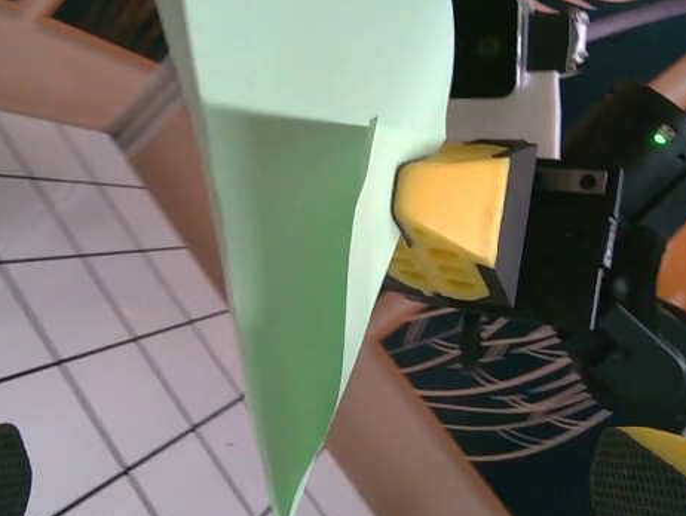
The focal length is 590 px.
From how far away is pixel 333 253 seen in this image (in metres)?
0.139

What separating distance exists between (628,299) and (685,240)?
1.316 feet

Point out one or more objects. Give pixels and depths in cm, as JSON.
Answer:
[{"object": "paper", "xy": [305, 147], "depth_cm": 13.2}]

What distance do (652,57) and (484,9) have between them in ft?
1.696

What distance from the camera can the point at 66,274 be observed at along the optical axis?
52.4 centimetres

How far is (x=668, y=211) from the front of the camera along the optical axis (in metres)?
0.291

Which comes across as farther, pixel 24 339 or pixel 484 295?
pixel 24 339

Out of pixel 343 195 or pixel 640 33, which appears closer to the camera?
pixel 343 195

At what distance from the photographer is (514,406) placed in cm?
71.9

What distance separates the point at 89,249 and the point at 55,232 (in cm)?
3.9

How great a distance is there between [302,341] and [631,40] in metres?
0.656

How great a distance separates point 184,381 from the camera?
569 mm

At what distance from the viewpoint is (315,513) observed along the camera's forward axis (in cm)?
60.5

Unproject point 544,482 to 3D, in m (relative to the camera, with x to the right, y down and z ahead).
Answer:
(0.235, 0.263, 0.713)

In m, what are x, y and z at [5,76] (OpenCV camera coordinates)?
(-0.363, -0.195, 0.598)

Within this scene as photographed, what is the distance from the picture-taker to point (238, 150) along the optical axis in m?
0.122

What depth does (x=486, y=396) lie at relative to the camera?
728mm

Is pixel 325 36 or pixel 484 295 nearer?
pixel 325 36
